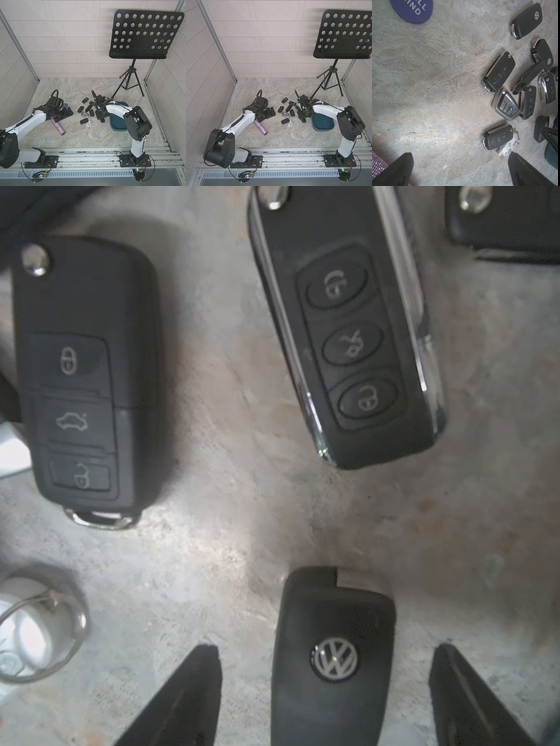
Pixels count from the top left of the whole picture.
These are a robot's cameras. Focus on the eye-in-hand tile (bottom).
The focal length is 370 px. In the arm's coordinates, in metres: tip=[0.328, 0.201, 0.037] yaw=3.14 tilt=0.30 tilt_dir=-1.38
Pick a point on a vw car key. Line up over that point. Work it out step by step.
Vw car key: at (333, 699)
Where the gripper would land: (325, 642)
Error right in the image ≈ 0.002 m
Error up in the image ≈ -0.016 m
Image right, in the arm's axes = (cos(yaw), sin(yaw)) = (cos(3.14), sin(3.14)) = (-1.000, 0.002)
Image up, in the arm's axes = (-sin(yaw), cos(yaw)) = (-0.002, -1.000)
Move = error right × image right + error up × image up = 0.002 × (-1.000, 0.002) + (-0.016) × (-0.002, -1.000) = (-0.002, 0.016) m
Target = tip + move = (0.328, 0.201) + (-0.002, 0.016) = (0.326, 0.217) m
Distance to move = √((-0.002)² + 0.016²) = 0.016 m
Already lined up (within 0.02 m)? 0.016 < 0.02, so yes
